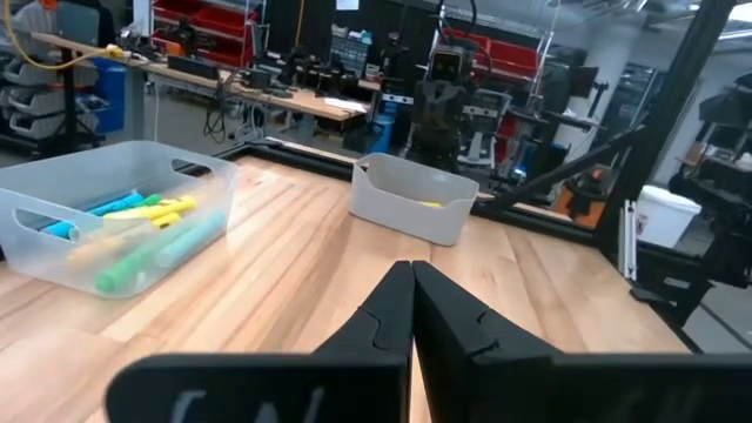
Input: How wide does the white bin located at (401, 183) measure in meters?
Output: 0.181 metres
